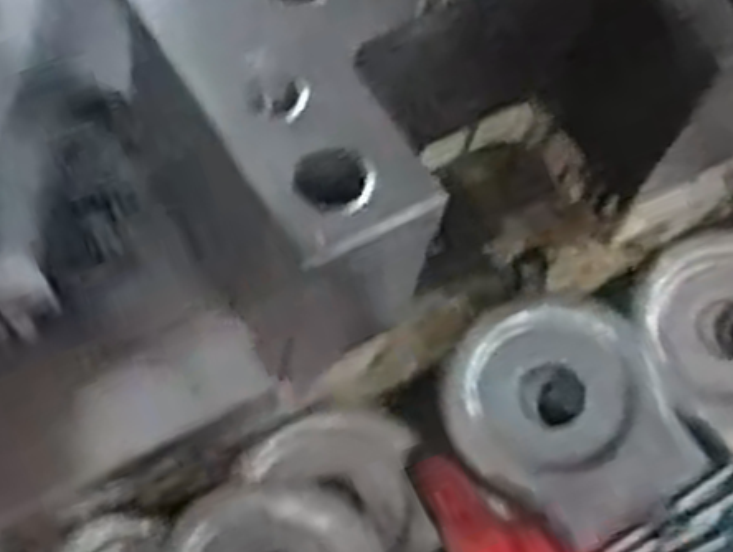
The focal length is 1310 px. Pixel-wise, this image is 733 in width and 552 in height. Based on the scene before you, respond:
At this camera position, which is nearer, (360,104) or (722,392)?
(360,104)

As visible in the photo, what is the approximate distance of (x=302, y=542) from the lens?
532 mm

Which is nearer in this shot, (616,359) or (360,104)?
(360,104)

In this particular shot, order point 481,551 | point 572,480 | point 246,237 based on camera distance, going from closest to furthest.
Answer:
point 481,551 → point 246,237 → point 572,480

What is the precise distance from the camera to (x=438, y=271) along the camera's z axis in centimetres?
66.9

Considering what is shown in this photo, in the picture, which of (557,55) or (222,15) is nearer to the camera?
(222,15)

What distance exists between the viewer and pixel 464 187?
0.659 meters

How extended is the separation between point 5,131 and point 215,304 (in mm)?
213

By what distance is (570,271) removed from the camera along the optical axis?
66.4cm

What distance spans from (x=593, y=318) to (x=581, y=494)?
0.087 m

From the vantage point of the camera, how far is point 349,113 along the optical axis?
1.543 feet

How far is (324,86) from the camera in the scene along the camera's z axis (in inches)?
18.73

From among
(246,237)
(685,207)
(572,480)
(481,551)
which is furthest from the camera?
(685,207)

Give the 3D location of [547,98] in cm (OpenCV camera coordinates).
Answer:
(8.1, -8.0, 61.4)

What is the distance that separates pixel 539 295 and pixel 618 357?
64 millimetres

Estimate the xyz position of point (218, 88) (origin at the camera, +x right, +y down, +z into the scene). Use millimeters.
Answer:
(-54, -68, 476)

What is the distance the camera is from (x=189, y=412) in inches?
20.79

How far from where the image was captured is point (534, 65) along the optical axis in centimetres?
60.6

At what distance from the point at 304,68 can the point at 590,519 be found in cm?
23.2

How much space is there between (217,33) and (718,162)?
10.11 inches

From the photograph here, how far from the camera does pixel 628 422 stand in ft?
1.947

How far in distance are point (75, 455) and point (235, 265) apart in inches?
4.07

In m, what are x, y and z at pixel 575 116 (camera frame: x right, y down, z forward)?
(0.092, -0.071, 0.601)
